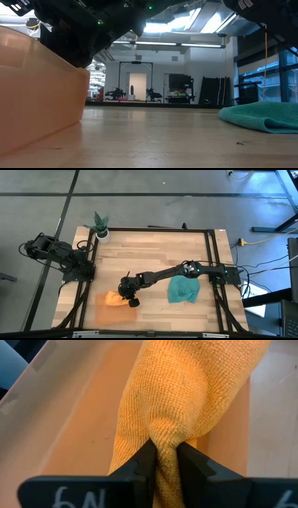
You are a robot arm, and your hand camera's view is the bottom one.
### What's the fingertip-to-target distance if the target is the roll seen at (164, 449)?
1.8 centimetres

